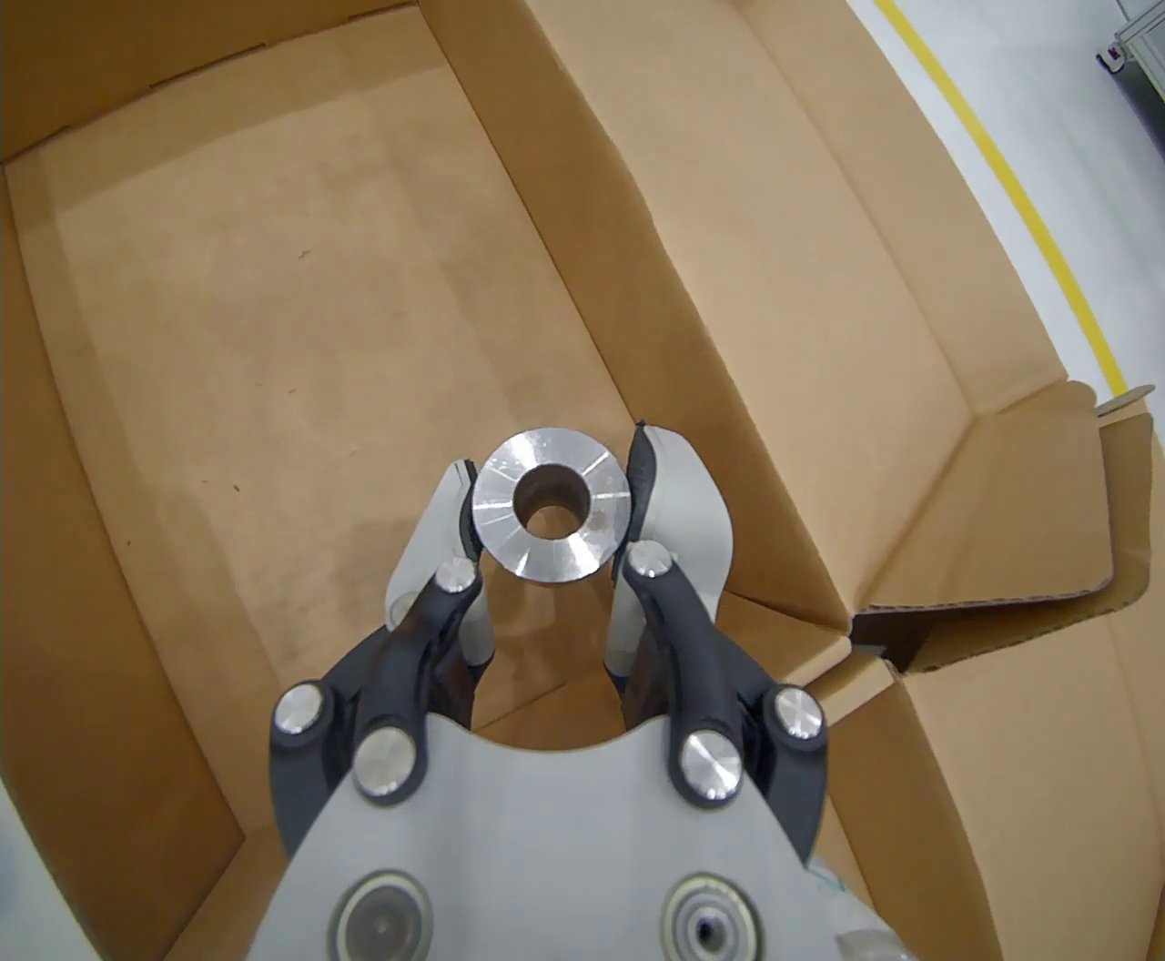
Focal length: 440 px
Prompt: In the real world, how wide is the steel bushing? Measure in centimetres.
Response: From the image, the width of the steel bushing is estimated at 4.0 cm.

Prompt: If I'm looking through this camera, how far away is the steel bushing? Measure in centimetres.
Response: The estimated depth of the steel bushing from the camera is 10.7 cm.

